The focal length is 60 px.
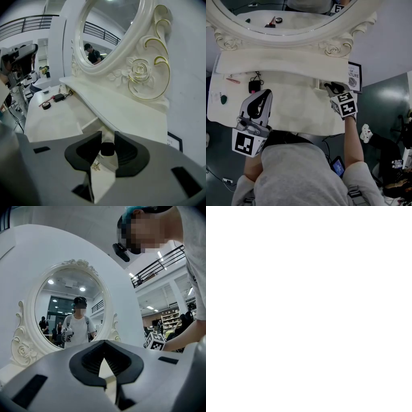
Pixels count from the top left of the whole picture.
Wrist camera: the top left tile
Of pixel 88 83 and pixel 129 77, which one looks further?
pixel 88 83

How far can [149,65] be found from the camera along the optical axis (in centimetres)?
11.8

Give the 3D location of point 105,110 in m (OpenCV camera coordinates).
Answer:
(0.006, 0.018, 0.155)

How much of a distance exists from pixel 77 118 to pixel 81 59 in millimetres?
373

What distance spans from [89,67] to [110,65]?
14.4 cm

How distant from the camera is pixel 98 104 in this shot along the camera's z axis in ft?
0.571

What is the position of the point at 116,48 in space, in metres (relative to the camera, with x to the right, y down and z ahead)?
(0.039, -0.184, 0.159)

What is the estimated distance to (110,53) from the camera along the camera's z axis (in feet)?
0.597

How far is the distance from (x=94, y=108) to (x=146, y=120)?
0.135m

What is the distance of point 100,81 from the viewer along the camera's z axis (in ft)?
0.969

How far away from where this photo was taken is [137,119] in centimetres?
12.6

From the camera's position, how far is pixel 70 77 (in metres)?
0.520

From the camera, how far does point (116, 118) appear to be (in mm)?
132

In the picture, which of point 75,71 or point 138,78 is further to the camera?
point 75,71

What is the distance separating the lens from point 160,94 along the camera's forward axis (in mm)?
123

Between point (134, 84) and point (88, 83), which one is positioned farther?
point (88, 83)

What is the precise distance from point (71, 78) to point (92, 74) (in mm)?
273
